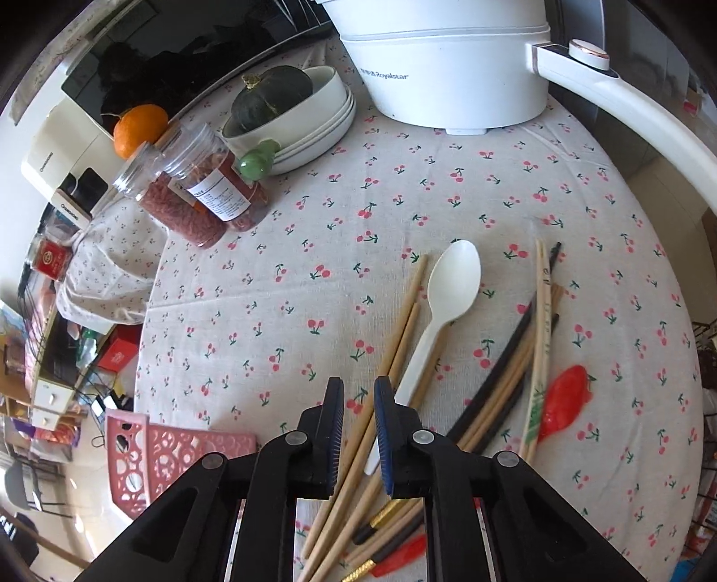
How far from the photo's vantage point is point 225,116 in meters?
0.341

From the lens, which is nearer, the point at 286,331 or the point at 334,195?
the point at 286,331

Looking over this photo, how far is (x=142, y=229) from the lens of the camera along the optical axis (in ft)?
1.319

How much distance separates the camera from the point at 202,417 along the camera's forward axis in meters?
0.214

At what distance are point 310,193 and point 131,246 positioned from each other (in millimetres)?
449

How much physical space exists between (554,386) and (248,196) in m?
0.299

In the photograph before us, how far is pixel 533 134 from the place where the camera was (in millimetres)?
194

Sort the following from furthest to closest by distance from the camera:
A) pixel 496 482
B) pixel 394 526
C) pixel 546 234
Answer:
pixel 546 234 > pixel 394 526 > pixel 496 482

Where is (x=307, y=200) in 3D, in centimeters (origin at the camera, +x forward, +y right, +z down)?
(25.5, -5.3, -11.4)

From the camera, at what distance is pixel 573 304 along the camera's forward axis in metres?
0.144

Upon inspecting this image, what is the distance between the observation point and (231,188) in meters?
0.220

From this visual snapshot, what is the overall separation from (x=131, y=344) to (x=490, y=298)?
43.32 inches

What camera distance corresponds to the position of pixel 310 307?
21.2 cm

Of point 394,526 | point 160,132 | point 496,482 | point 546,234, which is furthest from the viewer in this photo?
point 160,132

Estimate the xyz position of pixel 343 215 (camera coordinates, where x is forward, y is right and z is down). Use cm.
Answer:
(23.1, -1.5, -8.7)

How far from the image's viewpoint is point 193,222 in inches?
9.83

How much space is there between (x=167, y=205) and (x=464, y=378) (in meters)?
0.307

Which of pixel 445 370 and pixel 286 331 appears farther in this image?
pixel 286 331

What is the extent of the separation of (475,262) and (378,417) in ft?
0.405

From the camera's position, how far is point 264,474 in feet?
0.200

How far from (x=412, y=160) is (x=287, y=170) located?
137mm

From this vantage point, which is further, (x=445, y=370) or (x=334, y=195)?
(x=334, y=195)

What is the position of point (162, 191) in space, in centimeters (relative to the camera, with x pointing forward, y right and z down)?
(20.2, -19.8, -12.3)
